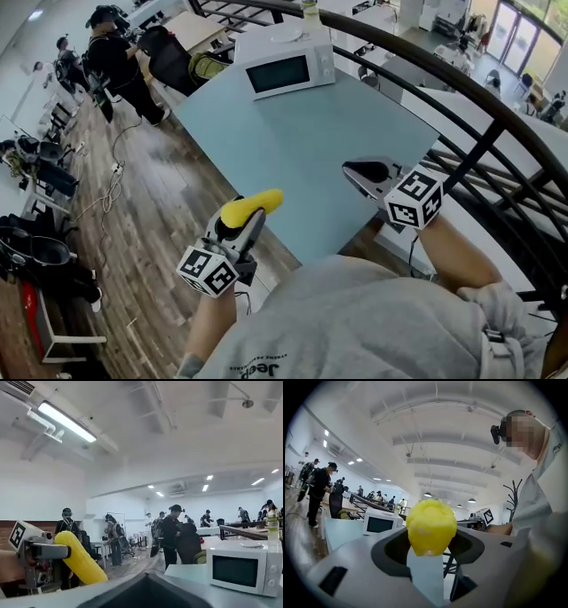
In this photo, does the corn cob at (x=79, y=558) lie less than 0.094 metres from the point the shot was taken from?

No

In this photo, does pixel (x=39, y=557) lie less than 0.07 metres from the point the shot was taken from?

No

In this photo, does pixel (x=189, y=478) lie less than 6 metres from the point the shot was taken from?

Yes

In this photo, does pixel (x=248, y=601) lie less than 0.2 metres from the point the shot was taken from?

No

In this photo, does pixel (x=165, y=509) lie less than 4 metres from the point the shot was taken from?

No

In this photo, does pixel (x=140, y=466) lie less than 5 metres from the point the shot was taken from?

Yes

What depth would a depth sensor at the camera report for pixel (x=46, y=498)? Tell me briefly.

Estimated at 2.51 metres.

